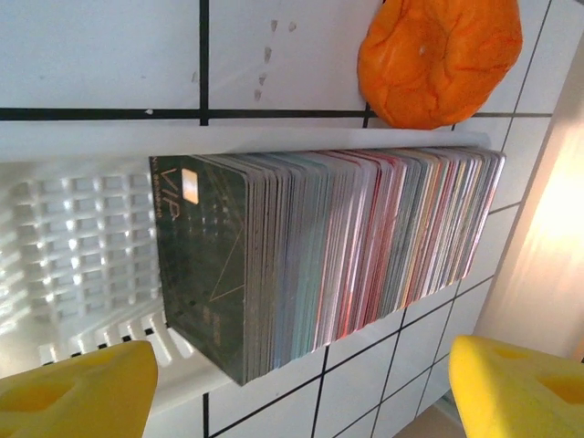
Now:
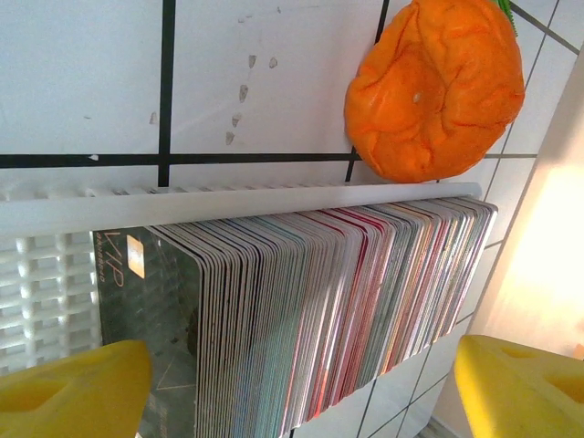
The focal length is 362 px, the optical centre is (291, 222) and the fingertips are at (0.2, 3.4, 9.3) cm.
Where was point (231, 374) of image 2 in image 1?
[271, 280]
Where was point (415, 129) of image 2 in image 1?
[422, 78]
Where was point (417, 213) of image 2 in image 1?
[427, 154]
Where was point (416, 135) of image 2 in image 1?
[423, 84]
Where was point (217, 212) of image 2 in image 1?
[254, 145]
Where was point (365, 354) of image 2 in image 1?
[385, 283]
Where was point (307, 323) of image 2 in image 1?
[333, 242]
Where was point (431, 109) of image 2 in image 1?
[435, 59]
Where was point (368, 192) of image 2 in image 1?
[382, 135]
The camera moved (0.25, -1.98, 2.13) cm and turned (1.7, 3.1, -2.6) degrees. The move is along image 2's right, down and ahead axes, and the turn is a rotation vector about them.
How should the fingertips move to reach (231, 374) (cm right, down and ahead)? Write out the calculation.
Match in image 1: (271, 280)
Lens distortion: small
Without the rotation = (271, 280) rotated by (-1.7, -3.1, 2.6) degrees = (248, 290)
Shift in y = 290 - 374 = -84 px
Pixels from centre = 290 - 222 = 68 px
Depth = (focal length × move down - pixels from centre × move ahead) / shift = (362 × (-1.98) - 68 × 2.13) / (-84) = (-716.76 - 144.84) / (-84) = -861.6 / (-84) = 10.3 cm
Right of the camera = (x - centre x) × depth / focal length = (231 - 291) × 10.3 / 362 = -1.7 cm
Down from the camera = (y - centre y) × depth / focal length = (374 - 222) × 10.3 / 362 = 4.3 cm
From the fingertips = (right, down, depth) - fingertips = (-1.7, 4.3, 10.3) - (0.2, 3.4, 9.3) = (-1.9, 0.9, 1.0) cm
Between the fingers? maybe
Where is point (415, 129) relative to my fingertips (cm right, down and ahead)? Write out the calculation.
Match in image 1: (422, 78)
Lens distortion: small
Without the rotation = (422, 78) rotated by (-1.7, -3.1, 2.6) degrees = (405, 98)
Shift in y = 98 - 129 = -31 px
Pixels from centre = 98 - 222 = -124 px
Depth = (focal length × move down - pixels from centre × move ahead) / shift = (362 × (-1.98) - (-124) × 2.13) / (-31) = (-716.76 - (-264.12)) / (-31) = -452.64 / (-31) = 14.6 cm
Right of the camera = (x - centre x) × depth / focal length = (415 - 291) × 14.6 / 362 = 5.0 cm
Down from the camera = (y - centre y) × depth / focal length = (129 - 222) × 14.6 / 362 = -3.8 cm
From the fingertips = (right, down, depth) - fingertips = (5.0, -3.8, 14.6) - (0.2, 3.4, 9.3) = (4.8, -7.2, 5.3) cm
Between the fingers? no
